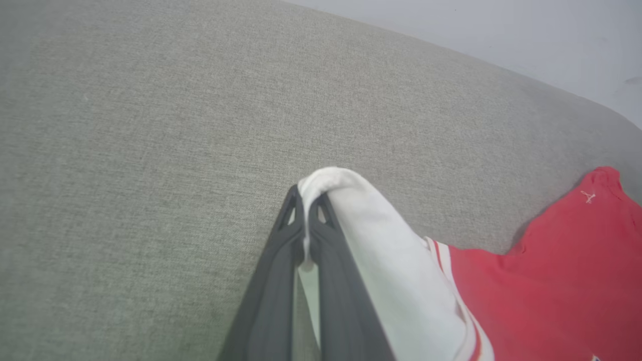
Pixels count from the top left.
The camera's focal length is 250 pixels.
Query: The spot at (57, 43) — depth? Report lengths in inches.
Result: 7.9 inches
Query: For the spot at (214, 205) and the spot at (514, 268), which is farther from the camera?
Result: the spot at (514, 268)
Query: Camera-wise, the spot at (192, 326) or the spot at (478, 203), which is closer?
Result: the spot at (192, 326)
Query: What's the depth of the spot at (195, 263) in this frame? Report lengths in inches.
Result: 5.5 inches
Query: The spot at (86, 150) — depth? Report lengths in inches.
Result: 6.1 inches
